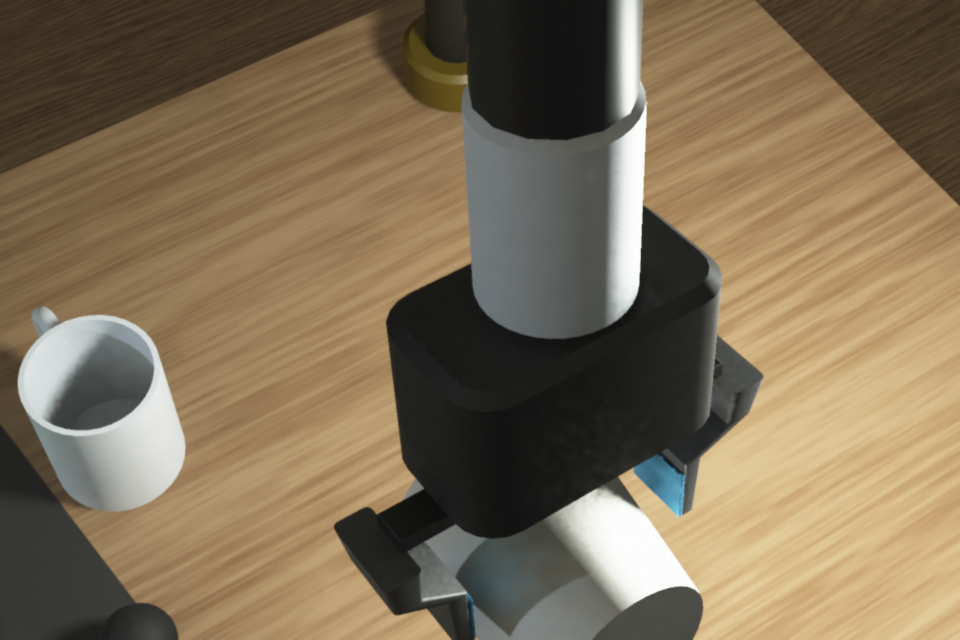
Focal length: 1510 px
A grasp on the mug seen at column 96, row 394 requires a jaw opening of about 6.9 centimeters.
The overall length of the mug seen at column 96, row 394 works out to 11.0 centimeters.
